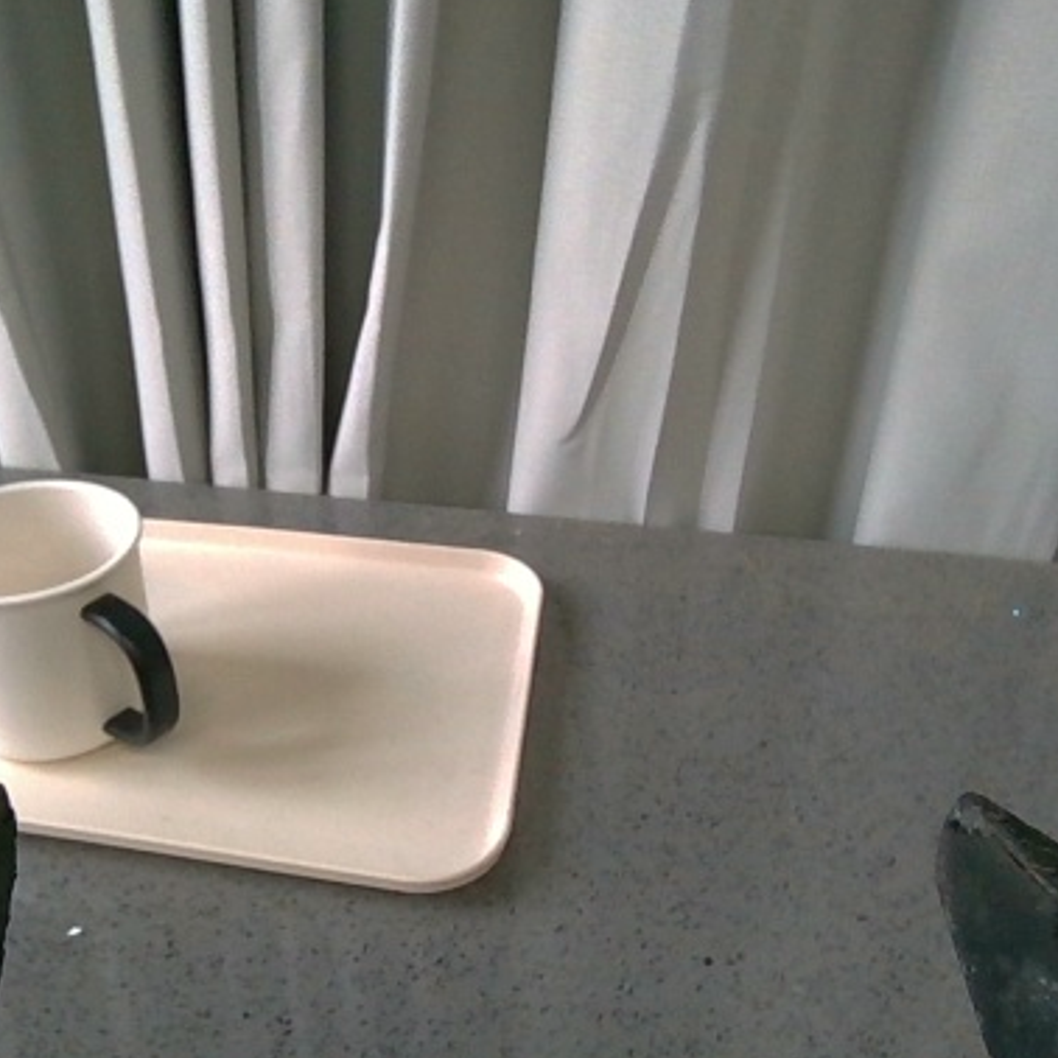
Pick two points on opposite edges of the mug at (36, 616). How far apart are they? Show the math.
Real size: about 12.2 cm
Edge pixels: (8, 485), (66, 756)
Apparent size = sqrt((66 - 8)^2 + (756 - 485)^2) = 277 px
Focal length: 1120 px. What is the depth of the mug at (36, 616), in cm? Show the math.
Depth = focal length * real size / apparent size = 1120 * 12.2 / 277 = 49.3 cm
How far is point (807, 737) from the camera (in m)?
0.47
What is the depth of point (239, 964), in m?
0.38
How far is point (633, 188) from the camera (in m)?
0.49
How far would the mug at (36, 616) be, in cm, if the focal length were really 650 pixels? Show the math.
Depth = focal length * real size / apparent size = 650 * 12.2 / 277 = 28.6 cm
